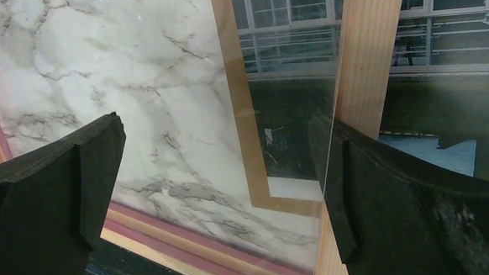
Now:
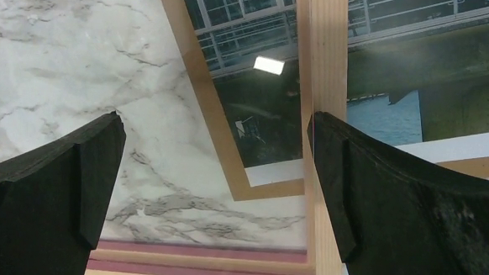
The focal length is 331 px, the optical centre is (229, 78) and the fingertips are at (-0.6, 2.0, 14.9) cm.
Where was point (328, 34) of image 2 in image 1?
[369, 58]
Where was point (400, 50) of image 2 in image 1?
[462, 91]
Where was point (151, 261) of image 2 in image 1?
[167, 239]
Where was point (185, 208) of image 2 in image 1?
[205, 199]
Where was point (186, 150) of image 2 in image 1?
[213, 145]
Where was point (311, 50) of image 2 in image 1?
[346, 72]
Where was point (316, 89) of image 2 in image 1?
[346, 115]
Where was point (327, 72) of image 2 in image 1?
[360, 99]
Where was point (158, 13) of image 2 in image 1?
[206, 6]
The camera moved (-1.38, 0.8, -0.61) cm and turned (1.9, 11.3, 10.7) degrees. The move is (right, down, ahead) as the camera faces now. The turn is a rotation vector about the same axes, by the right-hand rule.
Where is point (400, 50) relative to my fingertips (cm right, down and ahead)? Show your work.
Same point in image 1: (462, 91)
Lens distortion: small
Corrected for the turn = (462, 91) rotated by (-1.9, -11.3, -10.7) degrees = (375, 67)
Parallax in x = 375 - 400 = -25 px
Pixels from centre = 375 - 229 = 146 px
Depth = (focal length * move right - pixels from centre * move ahead) / parallax = (331 * (-1.38) - 146 * (-0.61)) / (-25) = (-456.78 - (-89.06)) / (-25) = -367.72 / (-25) = 14.7 cm
Right of the camera = (x - centre x) * depth / focal length = (400 - 229) * 14.7 / 331 = 7.6 cm
Down from the camera = (y - centre y) * depth / focal length = (50 - 78) * 14.7 / 331 = -1.2 cm
From the fingertips = (right, down, depth) - fingertips = (7.6, -1.2, 14.7) - (-0.6, 2.0, 14.9) = (8.2, -3.2, -0.2) cm
Between the fingers? no
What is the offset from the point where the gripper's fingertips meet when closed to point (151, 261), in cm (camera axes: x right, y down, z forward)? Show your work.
Same point in image 1: (167, 239)
Lens distortion: small
Corrected for the turn = (167, 239) rotated by (-1.9, -11.3, -10.7) degrees = (130, 277)
Parallax in x = 130 - 151 = -21 px
Pixels from centre = 130 - 229 = -99 px
Depth = (focal length * move right - pixels from centre * move ahead) / parallax = (331 * (-1.38) - (-99) * (-0.61)) / (-21) = (-456.78 - 60.39) / (-21) = -517.17 / (-21) = 24.6 cm
Right of the camera ≈ -5.9 cm
Down from the camera ≈ 13.8 cm
From the fingertips = (right, down, depth) - fingertips = (-5.9, 13.8, 24.6) - (-0.6, 2.0, 14.9) = (-5.3, 11.8, 9.7) cm
Between the fingers? no
